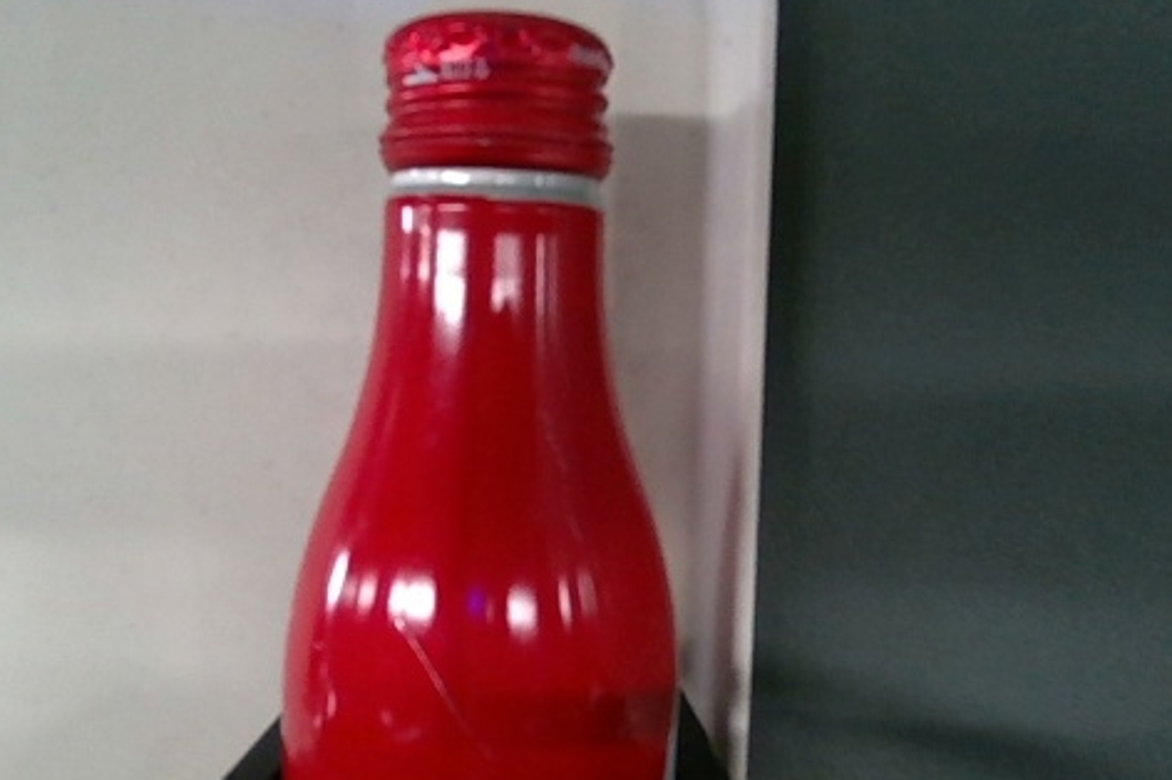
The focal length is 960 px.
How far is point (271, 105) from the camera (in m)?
0.166
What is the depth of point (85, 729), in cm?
17.7
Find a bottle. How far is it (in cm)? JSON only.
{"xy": [480, 674], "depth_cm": 10.2}
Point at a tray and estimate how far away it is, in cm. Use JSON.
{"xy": [60, 93], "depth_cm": 17.0}
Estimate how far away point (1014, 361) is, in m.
0.154
